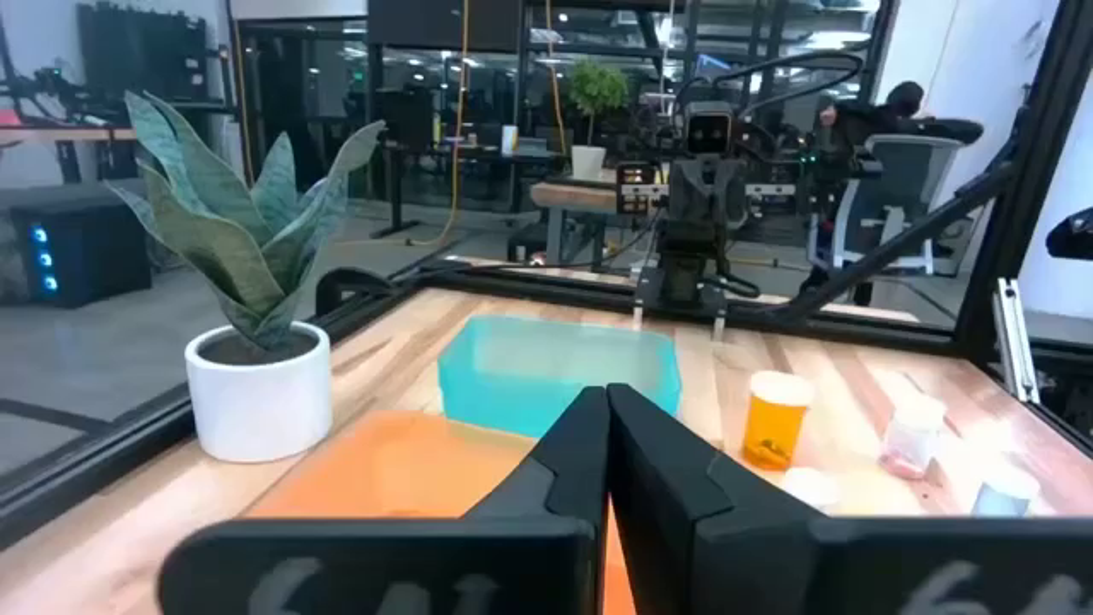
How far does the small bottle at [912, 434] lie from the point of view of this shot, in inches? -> 16.6 in
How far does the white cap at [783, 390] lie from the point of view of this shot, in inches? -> 16.4 in
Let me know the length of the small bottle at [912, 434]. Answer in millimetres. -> 65 mm
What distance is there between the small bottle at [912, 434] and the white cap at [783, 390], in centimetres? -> 11.0 cm
